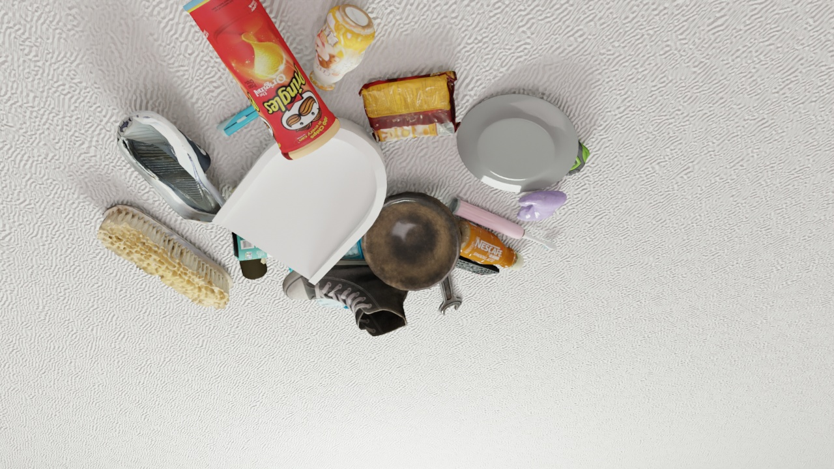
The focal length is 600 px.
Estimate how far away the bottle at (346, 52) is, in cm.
75.4
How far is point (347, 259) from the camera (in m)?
1.08
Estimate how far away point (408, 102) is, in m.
0.82
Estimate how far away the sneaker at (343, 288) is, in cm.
104.8
